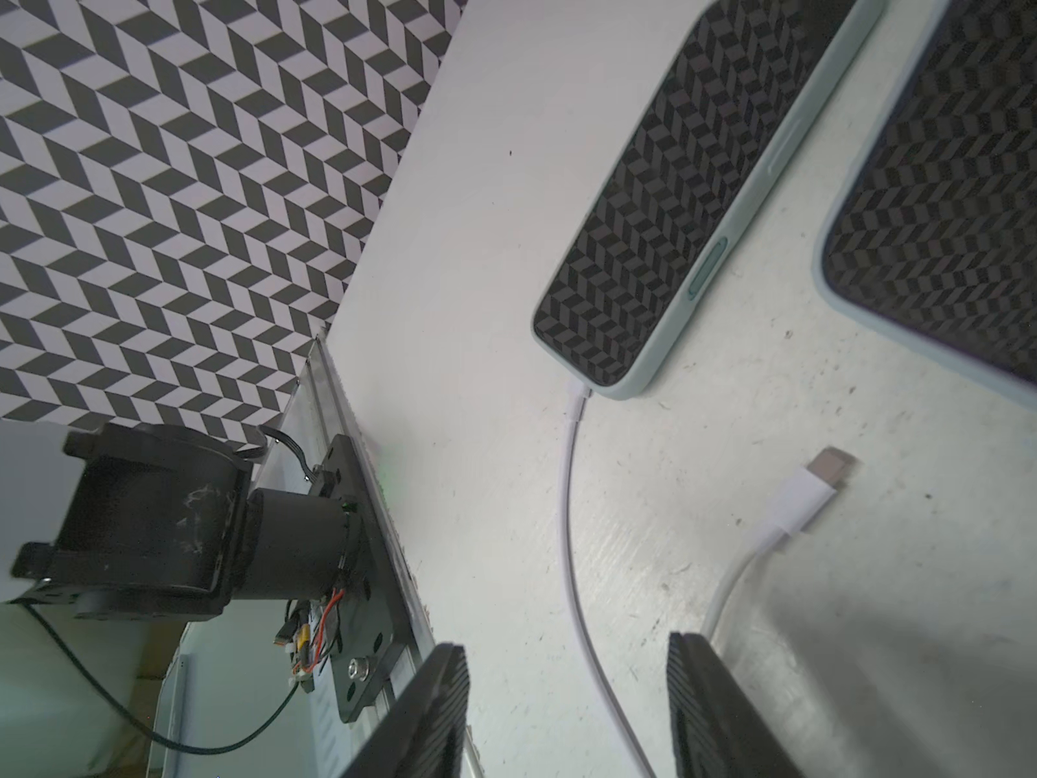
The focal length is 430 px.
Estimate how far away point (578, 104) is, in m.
0.234
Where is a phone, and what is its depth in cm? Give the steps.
Pixel: (764, 58)
Endpoints: (635, 130), (758, 207)
Apparent span = √((758 - 635)² + (207 - 130)²) = 145 px
Actual span ≈ 5.1 cm
Depth = focal length · actual span / apparent span = 430 · 5.1 / 145 = 15.1 cm
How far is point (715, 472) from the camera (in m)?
0.135
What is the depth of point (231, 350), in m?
0.469
